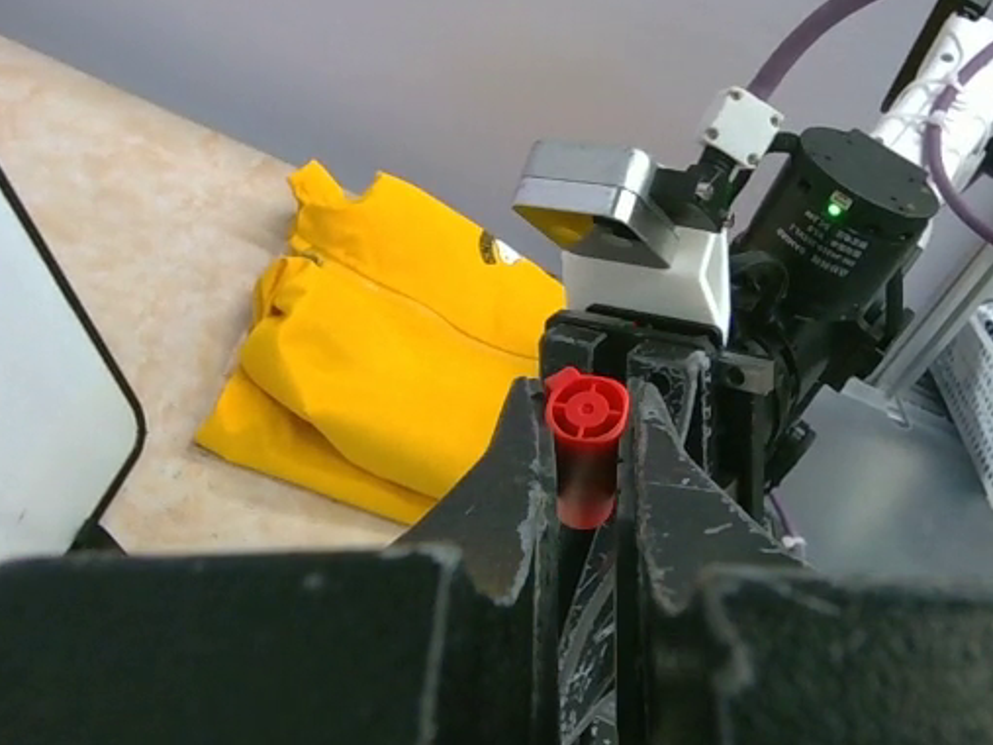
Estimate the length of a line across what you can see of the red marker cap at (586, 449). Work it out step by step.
True size ≈ 2.3 cm
Edges: (586, 375), (586, 528)
Apparent size = 528 − 375 = 153 px
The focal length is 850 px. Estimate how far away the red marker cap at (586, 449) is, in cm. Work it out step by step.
Depth = focal length × true size ÷ apparent size = 850 × 2.3 ÷ 153 = 12.8 cm
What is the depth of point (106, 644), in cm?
3.2
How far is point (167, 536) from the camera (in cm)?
42.0
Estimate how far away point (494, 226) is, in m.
0.836
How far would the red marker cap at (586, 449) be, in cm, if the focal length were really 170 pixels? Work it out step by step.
Depth = focal length × true size ÷ apparent size = 170 × 2.3 ÷ 153 = 2.6 cm
